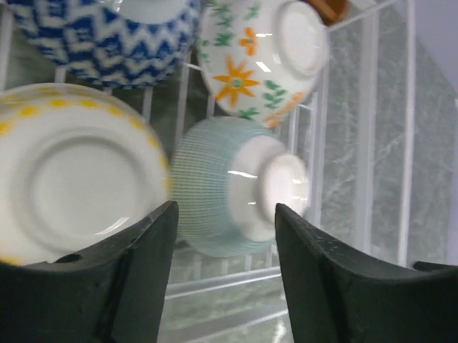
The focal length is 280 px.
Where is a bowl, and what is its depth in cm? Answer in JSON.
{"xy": [127, 44], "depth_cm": 14.7}
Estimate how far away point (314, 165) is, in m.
0.38
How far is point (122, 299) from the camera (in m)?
0.07
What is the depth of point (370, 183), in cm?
46.9
